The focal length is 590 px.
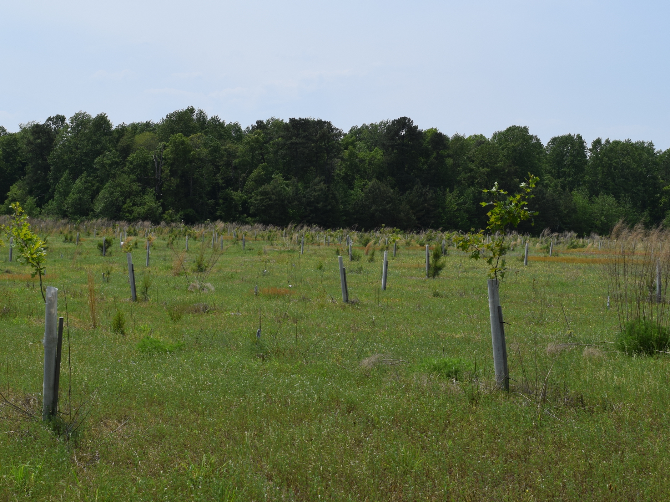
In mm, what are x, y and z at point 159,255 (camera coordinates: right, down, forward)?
(-10167, 233, 33640)

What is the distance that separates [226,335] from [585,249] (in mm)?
41601

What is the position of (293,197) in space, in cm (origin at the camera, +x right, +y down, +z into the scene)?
(-537, -675, 7435)

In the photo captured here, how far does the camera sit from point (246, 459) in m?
5.49

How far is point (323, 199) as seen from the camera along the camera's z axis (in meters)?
75.9

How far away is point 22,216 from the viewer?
54.0 ft

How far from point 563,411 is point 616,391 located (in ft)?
3.69

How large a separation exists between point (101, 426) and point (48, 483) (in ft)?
4.95

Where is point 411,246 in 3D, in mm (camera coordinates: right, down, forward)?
(5919, -374, 47277)

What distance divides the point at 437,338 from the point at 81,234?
136ft

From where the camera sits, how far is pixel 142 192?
7034 centimetres

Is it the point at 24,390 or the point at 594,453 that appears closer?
the point at 594,453

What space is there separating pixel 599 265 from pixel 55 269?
2666 centimetres

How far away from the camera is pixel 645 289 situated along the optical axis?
438 inches

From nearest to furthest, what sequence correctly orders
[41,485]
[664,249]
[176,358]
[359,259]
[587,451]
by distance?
[41,485]
[587,451]
[176,358]
[664,249]
[359,259]

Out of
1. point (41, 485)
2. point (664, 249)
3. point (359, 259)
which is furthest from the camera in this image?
point (359, 259)

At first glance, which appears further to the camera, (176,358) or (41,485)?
(176,358)

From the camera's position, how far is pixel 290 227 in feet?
183

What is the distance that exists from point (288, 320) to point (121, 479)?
873 cm

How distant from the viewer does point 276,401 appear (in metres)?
7.30

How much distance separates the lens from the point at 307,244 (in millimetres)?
45734

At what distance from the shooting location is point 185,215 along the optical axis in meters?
71.7

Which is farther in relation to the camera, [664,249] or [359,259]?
[359,259]
